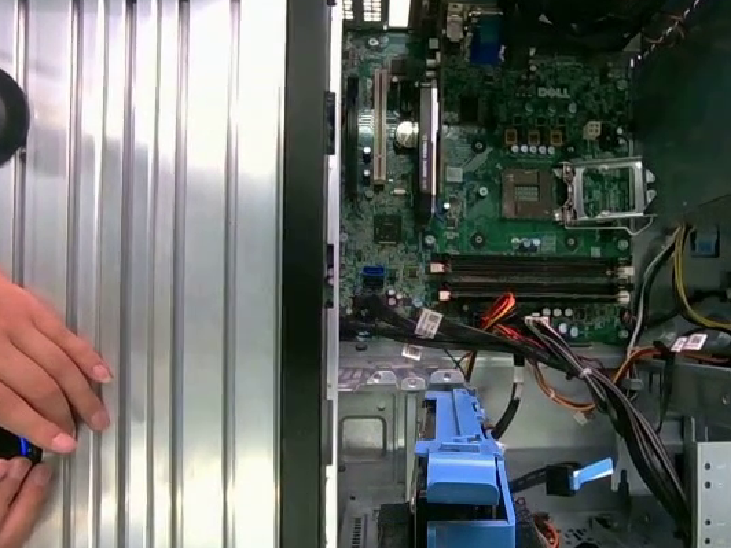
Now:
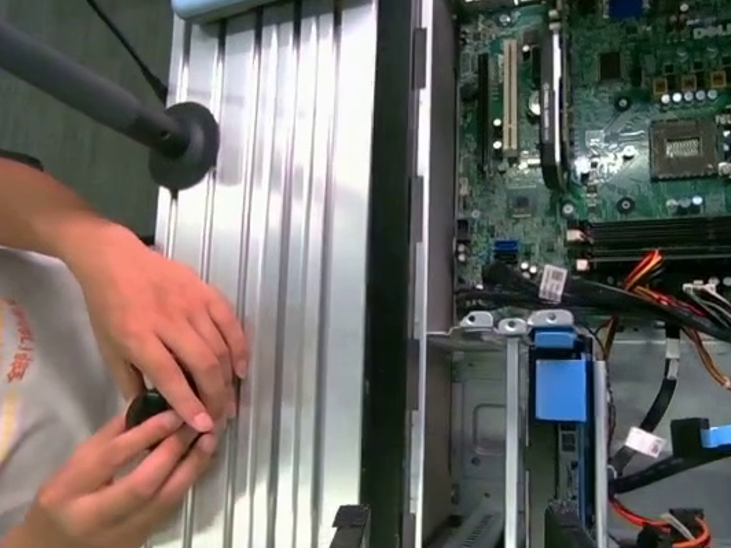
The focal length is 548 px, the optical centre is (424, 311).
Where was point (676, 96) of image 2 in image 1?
[523, 148]
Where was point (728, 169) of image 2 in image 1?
[560, 217]
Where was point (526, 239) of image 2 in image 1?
[391, 265]
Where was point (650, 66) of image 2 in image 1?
[502, 115]
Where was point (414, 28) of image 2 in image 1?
[324, 92]
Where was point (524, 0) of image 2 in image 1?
[392, 27]
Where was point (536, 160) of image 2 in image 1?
[402, 190]
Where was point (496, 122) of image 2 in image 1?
[366, 150]
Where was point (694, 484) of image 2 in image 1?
[522, 473]
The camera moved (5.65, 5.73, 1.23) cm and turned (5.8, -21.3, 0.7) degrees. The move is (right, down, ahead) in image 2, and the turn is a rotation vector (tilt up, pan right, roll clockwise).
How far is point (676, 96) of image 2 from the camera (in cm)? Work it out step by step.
Match in image 1: (523, 148)
Lens distortion: small
With the camera's turn undone = (523, 148) rotated by (-5.8, 21.3, -0.7) degrees = (752, 185)
Parallax in y = 185 - 96 = 89 px
Pixels from centre = 185 - 311 = -126 px
Depth = (focal length × move down - pixels from centre × move ahead) / parallax = (548 × 5.73 - (-126) × 1.23) / 89 = (3140.04 - (-154.98)) / 89 = 3295.02 / 89 = 37.0 cm
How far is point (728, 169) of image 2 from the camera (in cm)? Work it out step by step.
Match in image 1: (560, 217)
Lens distortion: small
With the camera's turn undone = (560, 217) rotated by (-5.8, 21.3, -0.7) degrees = (806, 259)
Parallax in y = 259 - 169 = 90 px
Pixels from centre = 259 - 311 = -52 px
Depth = (focal length × move down - pixels from centre × move ahead) / parallax = (548 × 5.73 - (-52) × 1.23) / 90 = (3140.04 - (-63.96)) / 90 = 3204 / 90 = 35.6 cm
